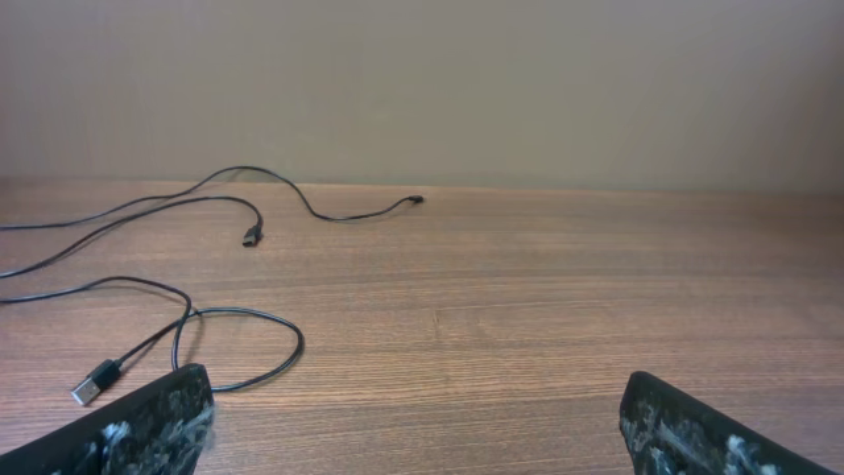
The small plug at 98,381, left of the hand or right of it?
Left.

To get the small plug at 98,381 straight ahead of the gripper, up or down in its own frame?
Down.

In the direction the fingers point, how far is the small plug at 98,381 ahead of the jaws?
About 5.6 in.

